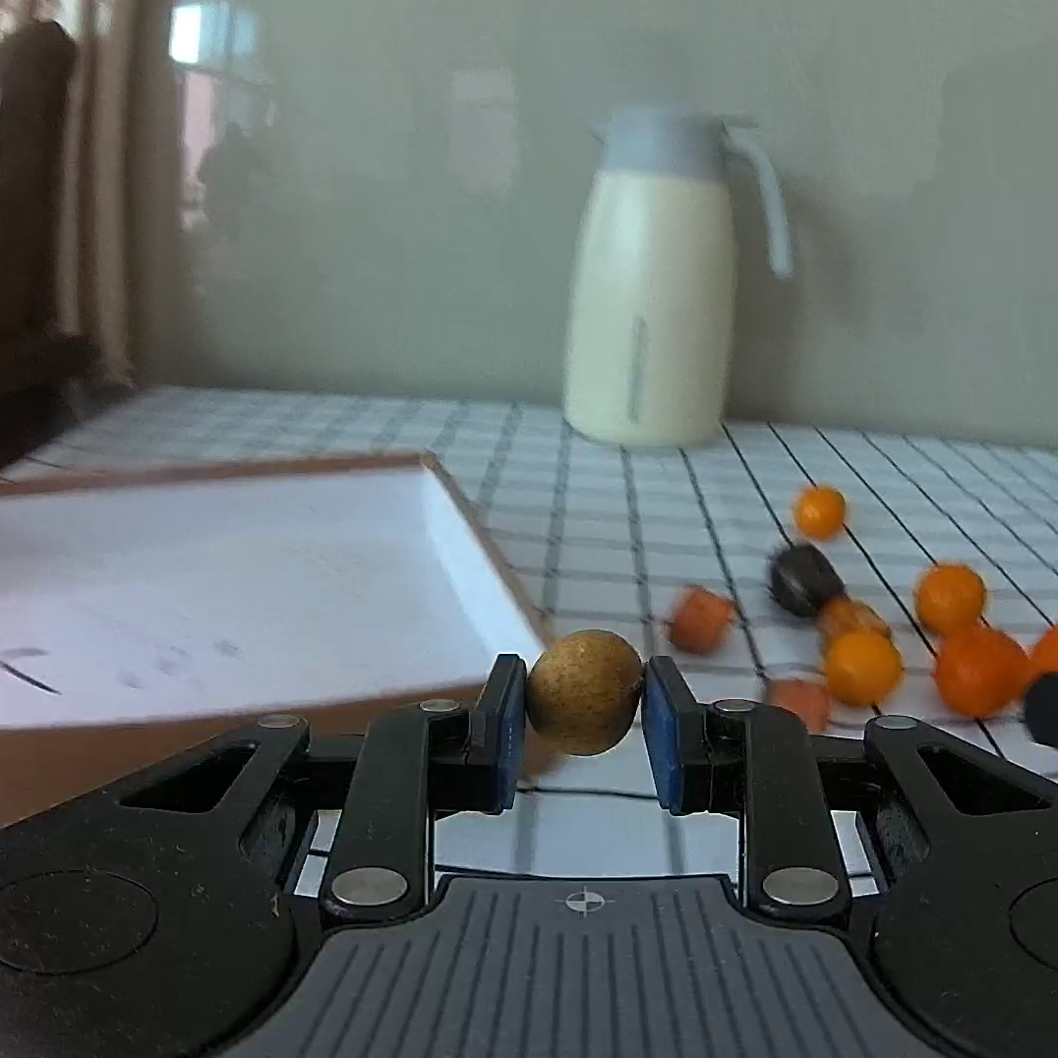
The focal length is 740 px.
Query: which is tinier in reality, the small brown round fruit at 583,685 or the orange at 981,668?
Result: The small brown round fruit.
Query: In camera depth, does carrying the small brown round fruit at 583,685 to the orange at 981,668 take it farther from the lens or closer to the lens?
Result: Farther.
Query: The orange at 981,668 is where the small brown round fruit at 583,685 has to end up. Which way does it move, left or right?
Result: Right.
